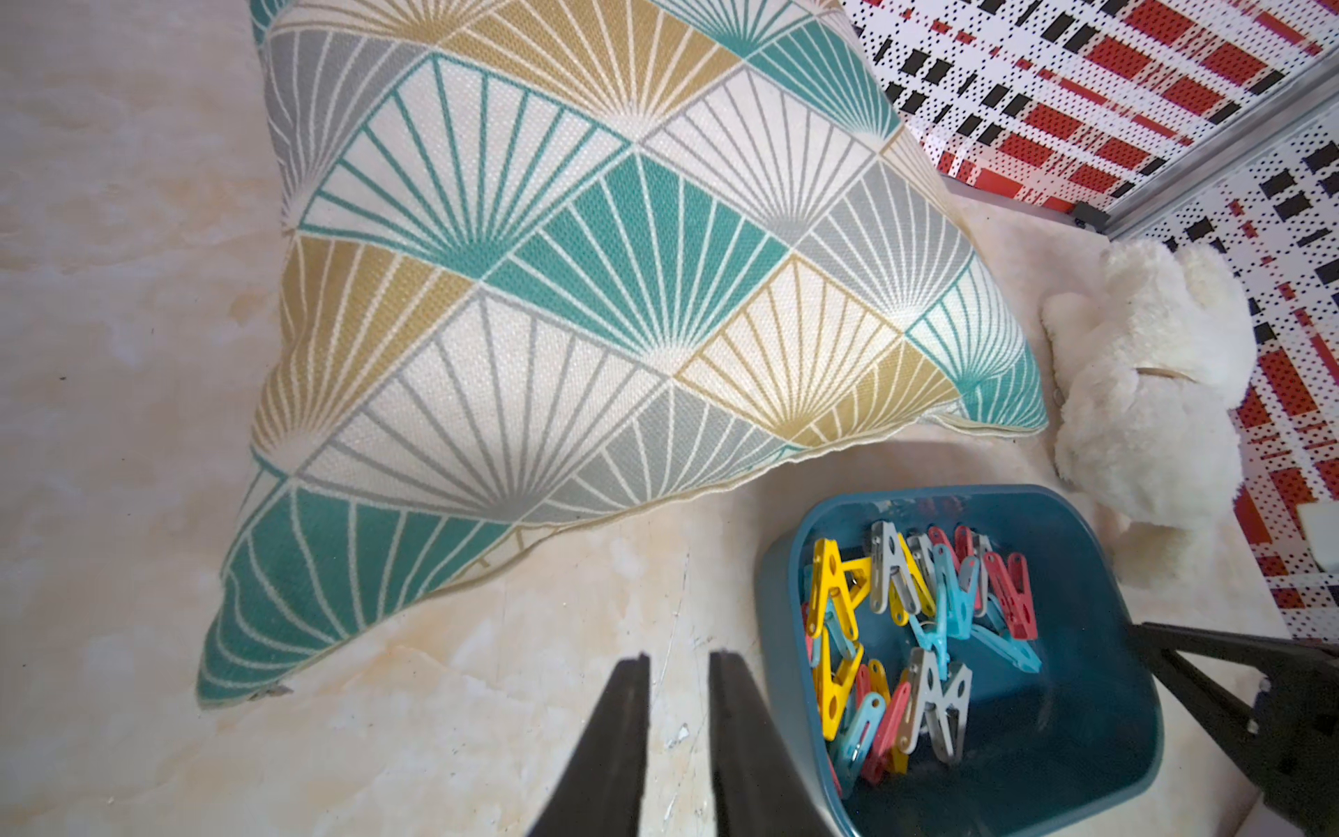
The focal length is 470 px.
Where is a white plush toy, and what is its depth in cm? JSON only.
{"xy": [1155, 350], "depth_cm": 38.2}
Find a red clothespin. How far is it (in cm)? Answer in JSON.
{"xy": [1011, 582], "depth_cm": 34.8}
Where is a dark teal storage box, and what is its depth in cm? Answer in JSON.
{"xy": [1062, 751], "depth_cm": 30.5}
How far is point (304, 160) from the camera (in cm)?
16.6
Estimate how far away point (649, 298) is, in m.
0.173
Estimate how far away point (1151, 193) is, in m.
0.616
